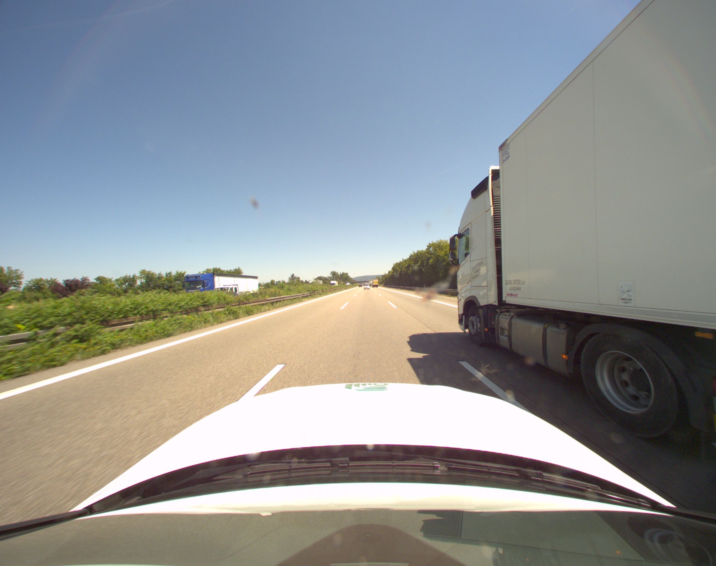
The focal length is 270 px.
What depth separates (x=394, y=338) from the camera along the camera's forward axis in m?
7.44

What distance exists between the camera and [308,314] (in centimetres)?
1388

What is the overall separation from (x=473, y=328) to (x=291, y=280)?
82.4 ft

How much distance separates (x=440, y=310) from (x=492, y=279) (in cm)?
932

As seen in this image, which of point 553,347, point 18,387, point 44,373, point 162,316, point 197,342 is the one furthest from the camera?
point 162,316

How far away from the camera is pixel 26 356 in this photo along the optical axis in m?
5.00

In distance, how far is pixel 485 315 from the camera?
236 inches

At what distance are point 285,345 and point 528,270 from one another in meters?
5.55

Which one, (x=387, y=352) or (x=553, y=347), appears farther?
(x=387, y=352)

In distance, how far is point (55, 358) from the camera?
531cm

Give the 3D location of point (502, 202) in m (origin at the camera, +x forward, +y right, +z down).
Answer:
(5.04, 2.63, -1.45)

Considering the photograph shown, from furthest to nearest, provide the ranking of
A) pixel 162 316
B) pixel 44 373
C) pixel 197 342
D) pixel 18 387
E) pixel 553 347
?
1. pixel 162 316
2. pixel 197 342
3. pixel 44 373
4. pixel 18 387
5. pixel 553 347

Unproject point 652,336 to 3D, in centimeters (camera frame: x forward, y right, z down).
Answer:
(275, 297, 55)

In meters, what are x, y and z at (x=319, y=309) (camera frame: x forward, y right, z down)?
(16.72, -2.71, 1.74)

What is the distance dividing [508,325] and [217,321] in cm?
1080

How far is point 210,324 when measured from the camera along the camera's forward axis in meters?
10.6

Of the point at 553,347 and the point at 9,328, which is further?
the point at 9,328

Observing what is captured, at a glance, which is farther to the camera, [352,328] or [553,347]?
[352,328]

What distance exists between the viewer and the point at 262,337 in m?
8.01

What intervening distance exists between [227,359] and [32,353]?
347cm

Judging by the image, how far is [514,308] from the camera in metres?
4.79

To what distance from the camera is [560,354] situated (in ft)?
12.0

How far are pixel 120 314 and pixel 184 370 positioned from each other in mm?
4272
